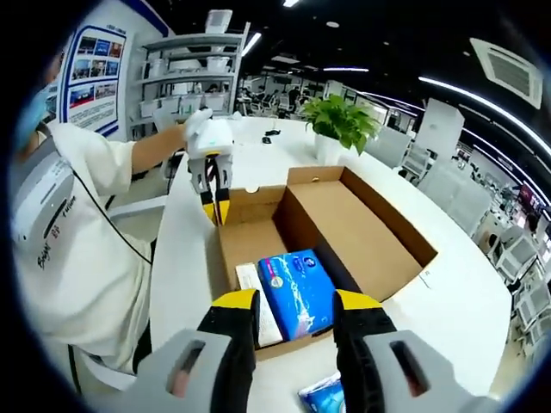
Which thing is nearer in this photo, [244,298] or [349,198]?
[244,298]

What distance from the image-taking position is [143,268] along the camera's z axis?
0.300 m

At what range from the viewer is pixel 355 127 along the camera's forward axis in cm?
68.4

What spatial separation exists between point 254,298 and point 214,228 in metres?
0.316

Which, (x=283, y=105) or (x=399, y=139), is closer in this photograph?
(x=399, y=139)

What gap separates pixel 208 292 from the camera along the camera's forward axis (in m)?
0.257

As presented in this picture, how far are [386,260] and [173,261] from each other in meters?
0.378

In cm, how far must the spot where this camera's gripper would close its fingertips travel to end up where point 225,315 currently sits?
6.8

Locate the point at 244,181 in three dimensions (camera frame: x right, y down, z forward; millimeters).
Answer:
(-142, -90, 560)

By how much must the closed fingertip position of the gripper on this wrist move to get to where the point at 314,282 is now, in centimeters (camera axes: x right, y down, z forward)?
(2.6, 5.0, 11.6)

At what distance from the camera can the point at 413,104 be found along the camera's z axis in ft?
11.227

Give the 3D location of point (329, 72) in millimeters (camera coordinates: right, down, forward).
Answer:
(1202, -4063, 4165)

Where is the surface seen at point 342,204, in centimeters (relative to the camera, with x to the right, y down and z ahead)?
(10.9, -1.0, 35.8)

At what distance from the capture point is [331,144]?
29.90 inches

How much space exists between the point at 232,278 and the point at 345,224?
8.47 inches

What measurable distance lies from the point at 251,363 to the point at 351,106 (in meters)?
0.872

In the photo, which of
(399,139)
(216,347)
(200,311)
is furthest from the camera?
(399,139)

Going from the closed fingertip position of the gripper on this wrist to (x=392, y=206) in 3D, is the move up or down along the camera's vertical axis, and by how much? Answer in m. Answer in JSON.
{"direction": "up", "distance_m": 0.062}

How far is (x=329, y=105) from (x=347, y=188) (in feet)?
1.536

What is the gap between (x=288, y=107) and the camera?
471.1 centimetres

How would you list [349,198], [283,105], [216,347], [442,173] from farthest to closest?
[283,105] → [442,173] → [349,198] → [216,347]

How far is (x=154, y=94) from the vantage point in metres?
2.088

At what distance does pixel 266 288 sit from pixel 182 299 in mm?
146

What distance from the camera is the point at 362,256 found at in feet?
0.840

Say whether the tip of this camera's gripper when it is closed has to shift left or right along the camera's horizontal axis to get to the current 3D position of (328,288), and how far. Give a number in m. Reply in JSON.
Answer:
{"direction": "right", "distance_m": 0.046}

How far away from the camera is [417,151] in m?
2.580

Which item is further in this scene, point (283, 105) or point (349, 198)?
point (283, 105)
